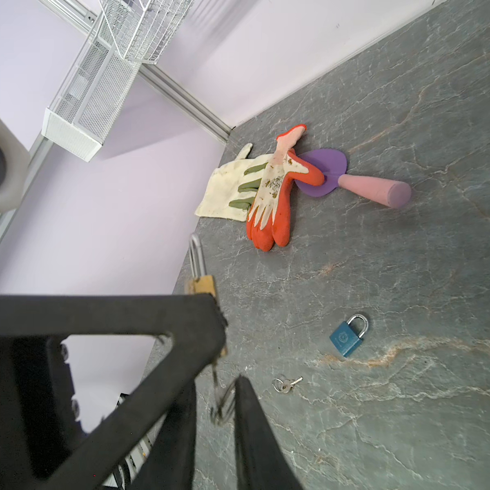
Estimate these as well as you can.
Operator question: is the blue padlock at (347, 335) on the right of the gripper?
yes
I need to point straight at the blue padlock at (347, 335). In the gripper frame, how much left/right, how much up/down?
You'd move 14.1 cm to the right and 12.7 cm down.
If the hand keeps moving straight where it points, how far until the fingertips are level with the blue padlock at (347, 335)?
14.8 cm in the pointing direction.
